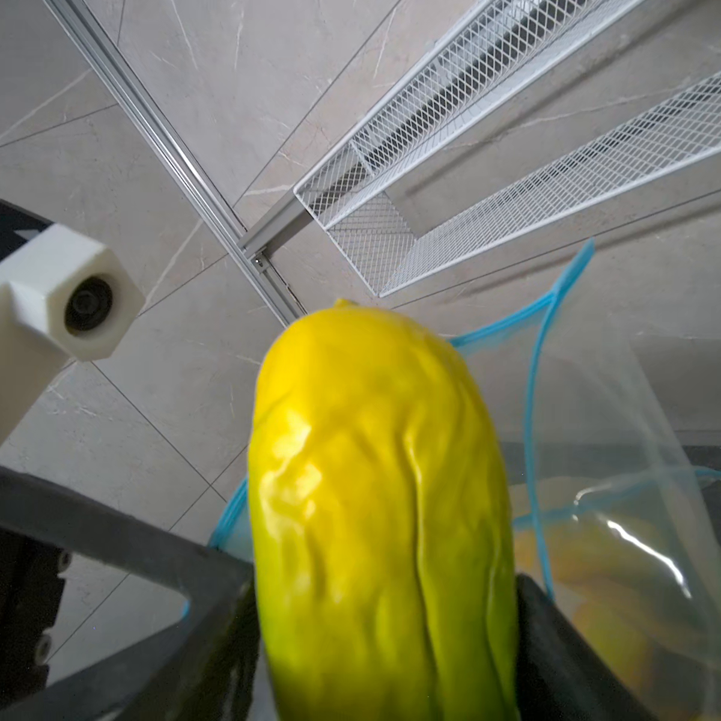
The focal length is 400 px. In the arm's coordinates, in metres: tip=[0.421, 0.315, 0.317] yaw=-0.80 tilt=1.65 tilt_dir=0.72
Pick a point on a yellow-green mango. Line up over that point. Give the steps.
Yellow-green mango: pixel (375, 467)
Spot straight below the gripper: (390, 591)
Gap right in the picture ≈ 0.018 m, ignoring height (the point only appears left of the landing spot because of the viewpoint)
Gap up in the picture ≈ -0.010 m, ignoring height (the point only appears above the landing spot because of the viewpoint)
Picture right, in the arm's axes = (cos(yaw), sin(yaw)) = (cos(-0.80), sin(-0.80)) = (0.697, -0.717)
Picture up, in the arm's axes = (-sin(yaw), cos(yaw)) = (0.717, 0.697)
Move = gap right × picture right + gap up × picture up = 0.018 × (0.697, -0.717) + (-0.010) × (0.717, 0.697) = (0.005, -0.020) m
Goal = tip + move = (0.421, 0.315) + (0.005, -0.020) = (0.426, 0.295) m
Length of the move = √(0.005² + (-0.020)²) = 0.021 m
Already lined up (within 0.02 m)? 0.021 ≥ 0.02, so no
